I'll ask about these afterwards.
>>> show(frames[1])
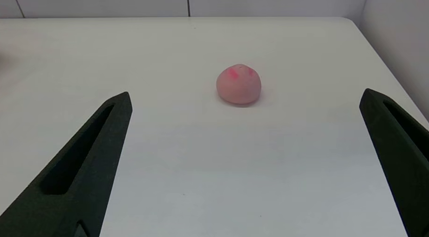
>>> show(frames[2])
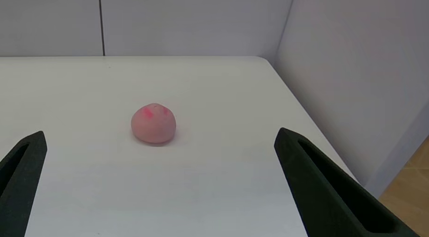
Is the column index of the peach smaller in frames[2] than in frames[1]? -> yes
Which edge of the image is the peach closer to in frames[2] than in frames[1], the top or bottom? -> bottom
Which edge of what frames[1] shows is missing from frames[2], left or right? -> left
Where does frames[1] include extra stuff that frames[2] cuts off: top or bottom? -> bottom
